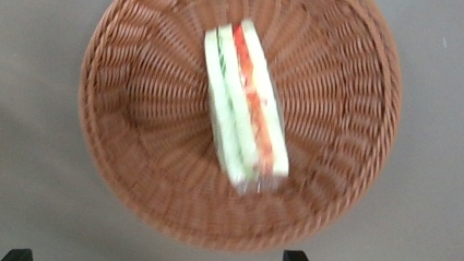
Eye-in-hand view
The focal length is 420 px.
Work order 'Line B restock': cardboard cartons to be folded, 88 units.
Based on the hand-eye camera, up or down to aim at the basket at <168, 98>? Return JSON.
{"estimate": "up"}
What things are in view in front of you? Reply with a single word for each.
Sandwich, basket
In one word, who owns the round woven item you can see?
Unknown
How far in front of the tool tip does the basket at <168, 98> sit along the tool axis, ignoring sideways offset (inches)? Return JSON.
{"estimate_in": 10.6}
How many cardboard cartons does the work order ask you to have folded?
88 units
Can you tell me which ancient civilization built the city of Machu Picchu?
Machu Picchu was built by the Inca civilization.
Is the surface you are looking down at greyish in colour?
Yes, the surface is a greyish colour.
